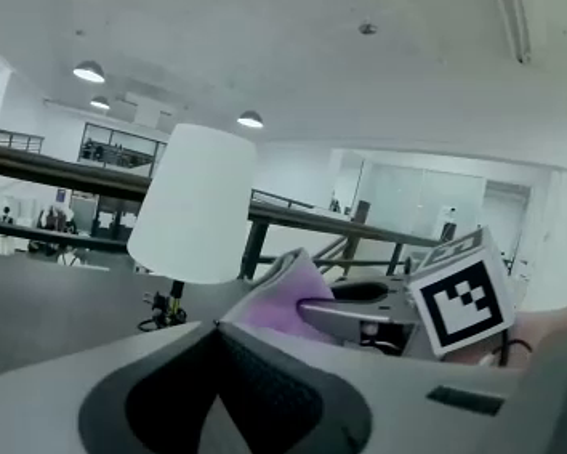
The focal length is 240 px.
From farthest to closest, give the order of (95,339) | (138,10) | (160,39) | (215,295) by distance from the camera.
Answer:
(160,39), (138,10), (215,295), (95,339)

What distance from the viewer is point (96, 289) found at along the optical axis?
0.45m

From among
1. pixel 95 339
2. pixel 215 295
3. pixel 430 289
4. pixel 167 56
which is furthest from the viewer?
pixel 167 56

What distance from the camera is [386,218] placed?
17.770 ft

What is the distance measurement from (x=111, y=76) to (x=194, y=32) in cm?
292.5

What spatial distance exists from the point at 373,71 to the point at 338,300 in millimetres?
4379

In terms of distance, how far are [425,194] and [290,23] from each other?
4.14 m

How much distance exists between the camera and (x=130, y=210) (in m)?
6.70

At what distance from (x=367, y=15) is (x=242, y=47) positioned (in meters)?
2.04

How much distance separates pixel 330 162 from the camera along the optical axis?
512.9 centimetres

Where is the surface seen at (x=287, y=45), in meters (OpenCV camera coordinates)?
(0.201, -2.808, 3.226)

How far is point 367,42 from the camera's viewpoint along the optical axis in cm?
288.6

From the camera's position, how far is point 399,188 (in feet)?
17.48

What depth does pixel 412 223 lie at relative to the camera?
505.2cm

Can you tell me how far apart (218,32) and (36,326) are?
14.003 feet

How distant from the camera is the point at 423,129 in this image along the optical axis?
11.839 feet

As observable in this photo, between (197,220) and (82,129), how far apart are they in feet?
25.12

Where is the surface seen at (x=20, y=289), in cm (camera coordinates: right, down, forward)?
(-51.5, 15.0, 30.1)

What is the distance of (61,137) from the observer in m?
4.48

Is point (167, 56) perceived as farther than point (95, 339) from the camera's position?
Yes

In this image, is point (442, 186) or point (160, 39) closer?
point (160, 39)

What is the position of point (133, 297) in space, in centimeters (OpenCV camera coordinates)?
(-34.2, 17.7, 48.8)

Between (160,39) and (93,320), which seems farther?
(160,39)
